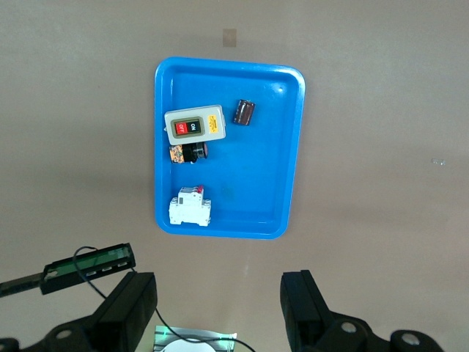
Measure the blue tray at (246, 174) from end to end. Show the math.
Actual size ≈ 33.0 cm
Edge pixels: (218, 236), (231, 61)
Size in pixels = √((231 − 218)² + (236 − 61)²) = 175 px
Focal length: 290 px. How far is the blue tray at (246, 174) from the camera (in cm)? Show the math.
Depth = focal length × actual size ÷ size in pixels = 290 × 33.0 ÷ 175 = 54.7 cm
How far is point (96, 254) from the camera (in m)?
0.394
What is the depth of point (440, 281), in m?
0.651
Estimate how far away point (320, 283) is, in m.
0.647
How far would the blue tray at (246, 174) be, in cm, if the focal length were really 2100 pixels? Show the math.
Depth = focal length × actual size ÷ size in pixels = 2100 × 33.0 ÷ 175 = 396.0 cm
